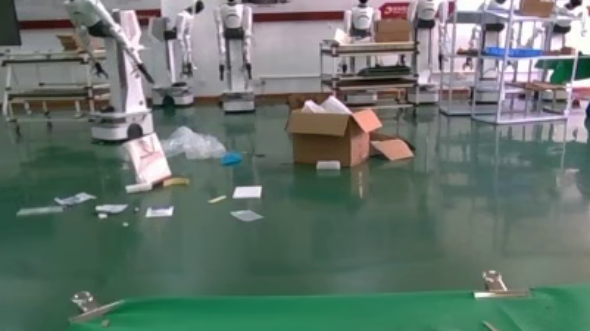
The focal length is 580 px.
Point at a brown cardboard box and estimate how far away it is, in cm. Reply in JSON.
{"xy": [324, 137], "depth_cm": 444.7}
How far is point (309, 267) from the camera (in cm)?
286.5
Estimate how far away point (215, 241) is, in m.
3.174
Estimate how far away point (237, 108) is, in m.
6.360
